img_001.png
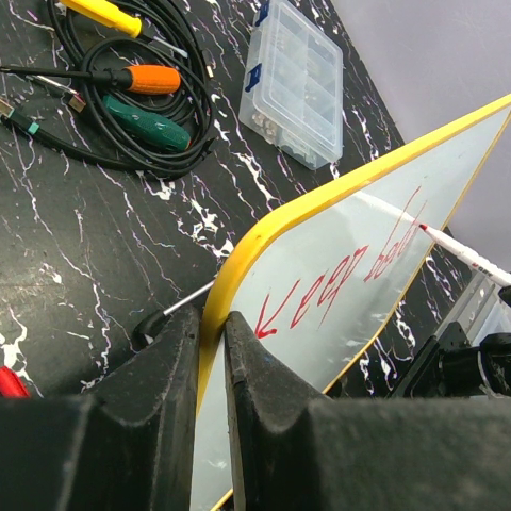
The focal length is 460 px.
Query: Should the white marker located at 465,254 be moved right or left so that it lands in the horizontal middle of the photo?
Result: left
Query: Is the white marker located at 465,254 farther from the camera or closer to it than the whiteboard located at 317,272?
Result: farther
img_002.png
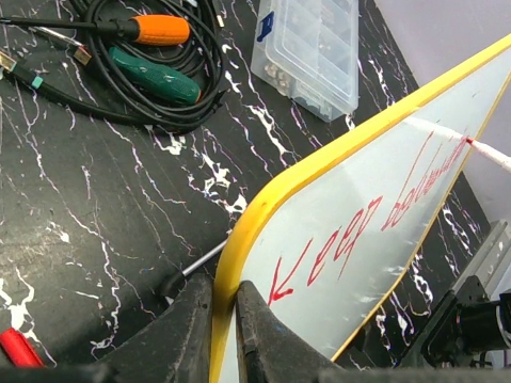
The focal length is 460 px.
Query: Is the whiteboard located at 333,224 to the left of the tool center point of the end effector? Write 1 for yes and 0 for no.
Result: 0
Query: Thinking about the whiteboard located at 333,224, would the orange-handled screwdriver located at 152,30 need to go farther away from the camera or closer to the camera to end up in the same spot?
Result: closer
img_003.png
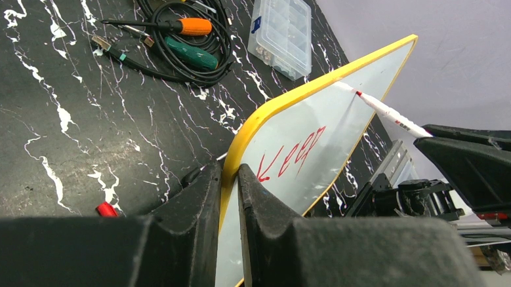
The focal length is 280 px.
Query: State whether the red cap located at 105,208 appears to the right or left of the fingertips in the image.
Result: left
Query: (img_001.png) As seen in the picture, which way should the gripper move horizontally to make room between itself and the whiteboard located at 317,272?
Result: left
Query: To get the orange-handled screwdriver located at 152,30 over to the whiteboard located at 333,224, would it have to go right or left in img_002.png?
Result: right
